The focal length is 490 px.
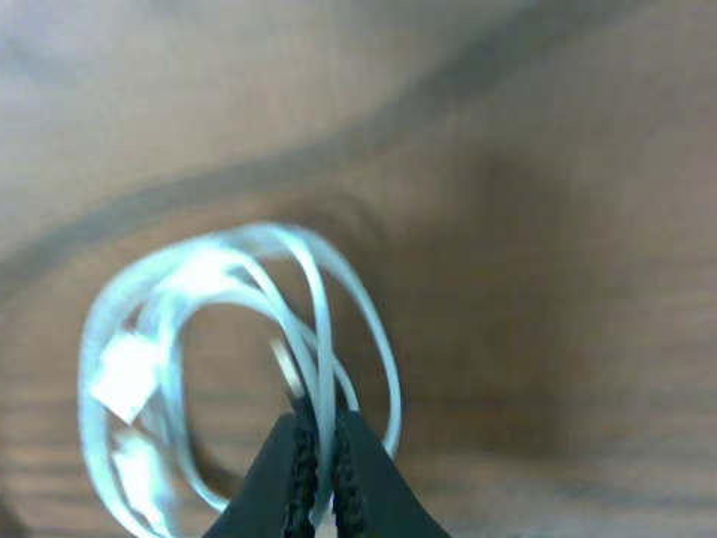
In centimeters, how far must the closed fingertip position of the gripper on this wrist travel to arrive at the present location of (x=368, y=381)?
4.2

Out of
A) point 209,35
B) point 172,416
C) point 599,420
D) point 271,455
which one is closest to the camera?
point 271,455

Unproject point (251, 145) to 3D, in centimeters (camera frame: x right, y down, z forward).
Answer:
(-3.6, -4.1, 15.9)

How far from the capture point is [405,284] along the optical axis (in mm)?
138

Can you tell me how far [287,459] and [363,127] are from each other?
108 millimetres

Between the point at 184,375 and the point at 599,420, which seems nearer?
the point at 599,420

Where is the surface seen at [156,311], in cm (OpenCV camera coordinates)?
(-6.7, 1.4, 15.4)

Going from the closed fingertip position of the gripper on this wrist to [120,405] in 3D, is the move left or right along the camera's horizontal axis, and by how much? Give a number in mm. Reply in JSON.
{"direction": "left", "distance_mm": 68}

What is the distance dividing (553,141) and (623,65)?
2.8 cm

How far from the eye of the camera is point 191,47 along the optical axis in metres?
0.173

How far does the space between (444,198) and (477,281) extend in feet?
0.085

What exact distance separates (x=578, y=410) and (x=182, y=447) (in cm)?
11.0

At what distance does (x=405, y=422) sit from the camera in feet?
0.429

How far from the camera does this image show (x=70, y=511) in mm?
146

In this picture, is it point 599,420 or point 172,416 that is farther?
point 172,416

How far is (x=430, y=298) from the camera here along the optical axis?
136mm

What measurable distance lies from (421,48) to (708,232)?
93 millimetres

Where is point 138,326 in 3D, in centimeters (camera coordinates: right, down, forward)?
(-7.3, 1.9, 15.5)

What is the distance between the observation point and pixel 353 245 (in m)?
0.144

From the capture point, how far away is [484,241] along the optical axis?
13.6 cm

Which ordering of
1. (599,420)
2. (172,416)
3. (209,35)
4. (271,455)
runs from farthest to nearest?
(209,35), (172,416), (599,420), (271,455)

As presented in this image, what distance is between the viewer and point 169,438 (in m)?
0.144

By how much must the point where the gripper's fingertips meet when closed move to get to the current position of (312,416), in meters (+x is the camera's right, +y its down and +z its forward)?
(-0.004, 0.007, 0.040)

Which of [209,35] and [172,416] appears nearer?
[172,416]

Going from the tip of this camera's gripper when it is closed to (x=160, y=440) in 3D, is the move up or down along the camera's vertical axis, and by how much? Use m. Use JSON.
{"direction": "down", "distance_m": 0.019}

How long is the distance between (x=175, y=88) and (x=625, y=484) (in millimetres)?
181

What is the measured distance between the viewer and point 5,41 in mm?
198
